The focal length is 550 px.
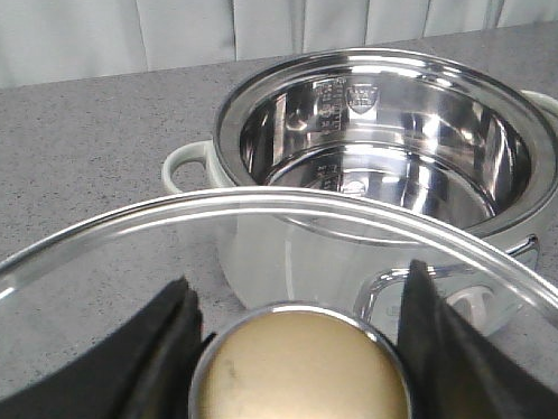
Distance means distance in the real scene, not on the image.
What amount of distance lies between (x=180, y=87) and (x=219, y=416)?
64.1 centimetres

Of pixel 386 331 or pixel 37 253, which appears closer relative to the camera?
pixel 37 253

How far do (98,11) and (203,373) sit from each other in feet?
2.14

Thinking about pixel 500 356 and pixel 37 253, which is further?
pixel 37 253

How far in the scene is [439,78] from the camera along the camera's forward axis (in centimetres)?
44.1

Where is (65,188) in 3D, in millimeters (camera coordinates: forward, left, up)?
(545, 205, 20)

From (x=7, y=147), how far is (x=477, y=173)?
476 millimetres

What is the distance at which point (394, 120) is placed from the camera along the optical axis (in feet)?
1.54

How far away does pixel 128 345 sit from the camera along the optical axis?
0.09 metres

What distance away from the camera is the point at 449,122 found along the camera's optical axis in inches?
17.45

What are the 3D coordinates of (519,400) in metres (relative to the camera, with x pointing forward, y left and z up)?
(0.076, -0.034, -0.027)

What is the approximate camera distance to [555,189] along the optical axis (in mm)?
316

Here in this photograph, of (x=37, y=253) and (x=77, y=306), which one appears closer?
(x=37, y=253)

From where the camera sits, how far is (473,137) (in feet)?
1.39

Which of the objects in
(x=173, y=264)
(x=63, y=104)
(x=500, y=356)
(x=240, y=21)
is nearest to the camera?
(x=500, y=356)

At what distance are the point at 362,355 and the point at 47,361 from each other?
34.5 cm

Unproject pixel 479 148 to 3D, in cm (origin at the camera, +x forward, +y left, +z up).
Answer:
(42.0, -15.6, 4.8)

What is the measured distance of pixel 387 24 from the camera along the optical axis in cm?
77.7

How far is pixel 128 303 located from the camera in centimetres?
42.6

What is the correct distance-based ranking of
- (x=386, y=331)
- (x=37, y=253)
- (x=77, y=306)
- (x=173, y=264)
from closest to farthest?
(x=37, y=253) → (x=386, y=331) → (x=77, y=306) → (x=173, y=264)

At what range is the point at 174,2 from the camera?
0.67 metres

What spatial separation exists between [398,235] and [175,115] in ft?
1.59

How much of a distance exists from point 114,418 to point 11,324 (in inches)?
14.90
